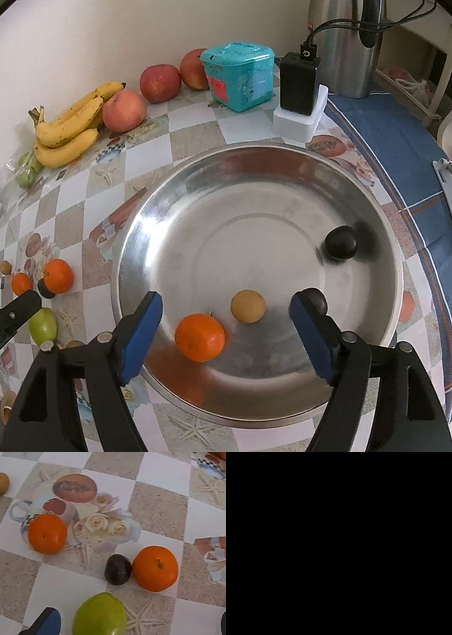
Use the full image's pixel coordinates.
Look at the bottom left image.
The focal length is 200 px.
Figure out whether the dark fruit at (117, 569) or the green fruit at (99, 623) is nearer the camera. green fruit
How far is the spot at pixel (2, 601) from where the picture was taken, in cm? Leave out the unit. 16.3
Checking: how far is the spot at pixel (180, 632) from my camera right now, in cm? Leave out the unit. 16.2
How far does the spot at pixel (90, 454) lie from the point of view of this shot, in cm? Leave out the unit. 24.1
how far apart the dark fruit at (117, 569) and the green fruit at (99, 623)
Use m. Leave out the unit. 0.049
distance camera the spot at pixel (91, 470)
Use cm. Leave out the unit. 23.1
